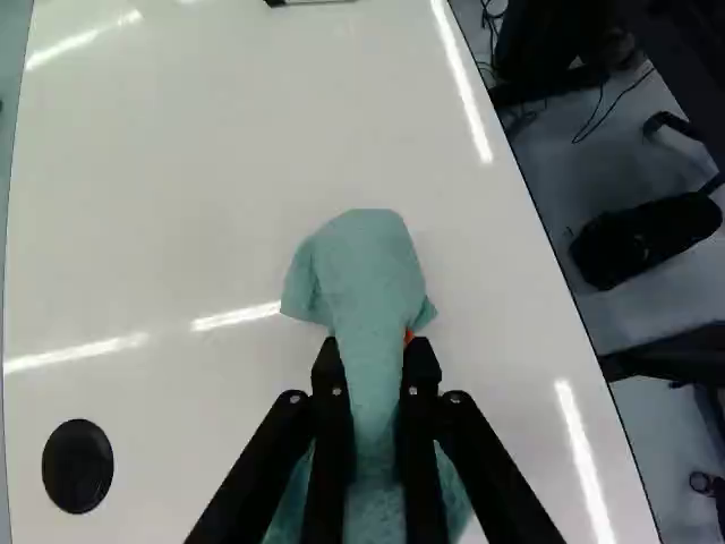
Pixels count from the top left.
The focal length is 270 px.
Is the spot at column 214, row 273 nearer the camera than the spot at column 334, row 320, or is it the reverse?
the spot at column 334, row 320
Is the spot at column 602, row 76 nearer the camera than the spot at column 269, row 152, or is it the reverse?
the spot at column 269, row 152
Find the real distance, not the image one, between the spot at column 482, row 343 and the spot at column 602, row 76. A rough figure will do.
1.54m
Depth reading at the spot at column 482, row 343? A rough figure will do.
0.24m
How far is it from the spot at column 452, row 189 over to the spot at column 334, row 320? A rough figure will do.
0.19m
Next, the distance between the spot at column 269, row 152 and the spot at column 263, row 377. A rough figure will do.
0.23m
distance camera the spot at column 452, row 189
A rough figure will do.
0.27m
